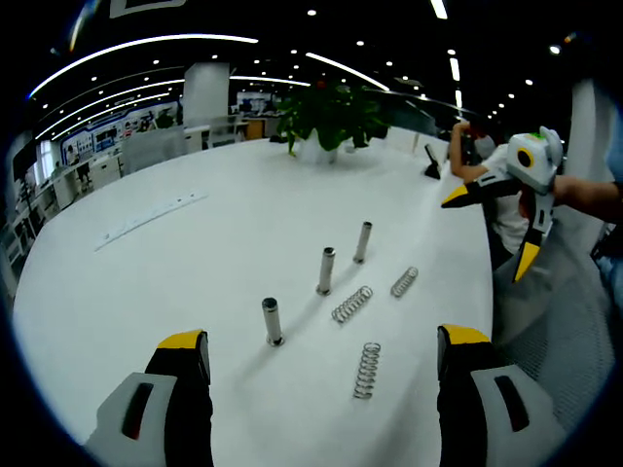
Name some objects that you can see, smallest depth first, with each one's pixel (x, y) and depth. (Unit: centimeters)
1. silver metal pin: [270, 306]; 13.9 cm
2. metal spring: [366, 375]; 15.0 cm
3. metal spring: [352, 304]; 21.3 cm
4. silver metal pin: [323, 288]; 22.3 cm
5. metal spring: [410, 274]; 25.0 cm
6. silver metal pin: [359, 256]; 27.4 cm
7. green potted plant: [322, 115]; 54.0 cm
8. green potted plant: [164, 120]; 184.1 cm

